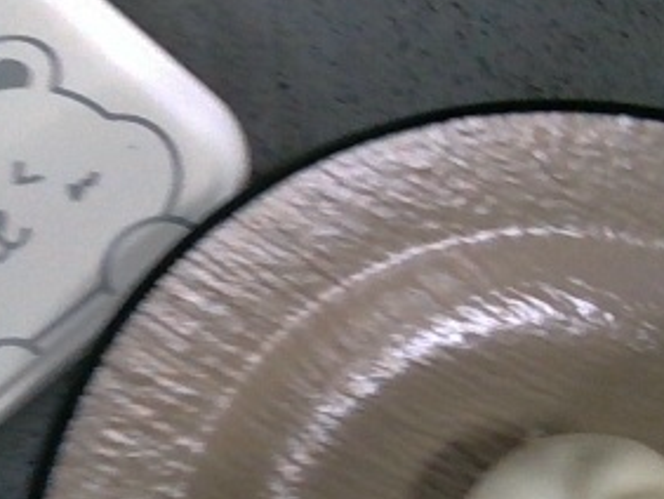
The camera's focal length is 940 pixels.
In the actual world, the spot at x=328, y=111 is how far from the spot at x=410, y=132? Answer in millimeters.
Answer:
69
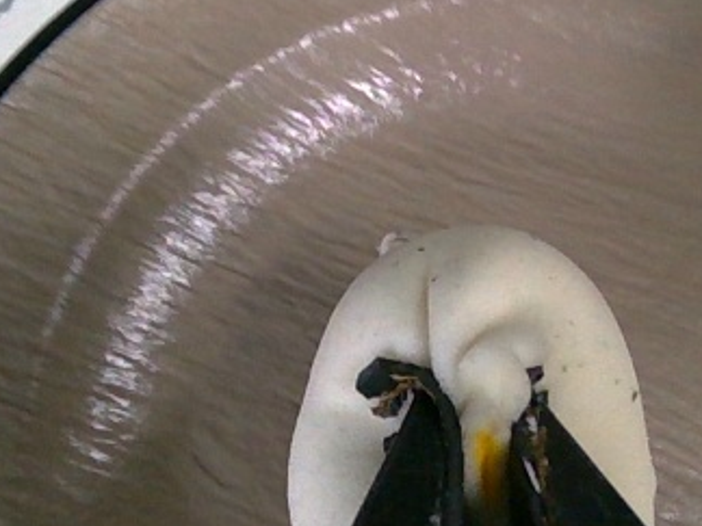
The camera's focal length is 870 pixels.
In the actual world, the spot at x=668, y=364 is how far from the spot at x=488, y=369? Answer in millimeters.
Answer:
70
